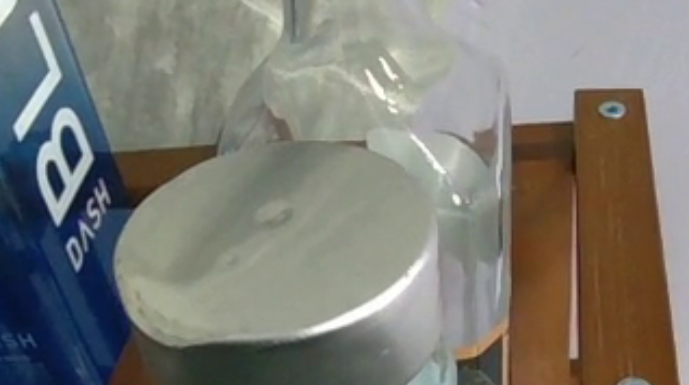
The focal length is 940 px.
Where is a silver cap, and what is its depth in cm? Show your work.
Position in the image: (280, 245)
Edges: (122, 297), (437, 275)
Size in pixels = sqrt((437 - 122)^2 + (297 - 275)^2) = 316 px
Physical size: about 3.3 cm
Distance from the camera = focal length * physical size / size in pixels = 940 * 3.3 / 316 = 9.8 cm
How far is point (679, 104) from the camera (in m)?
0.359
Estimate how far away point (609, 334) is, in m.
0.204
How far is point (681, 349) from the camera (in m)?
0.358
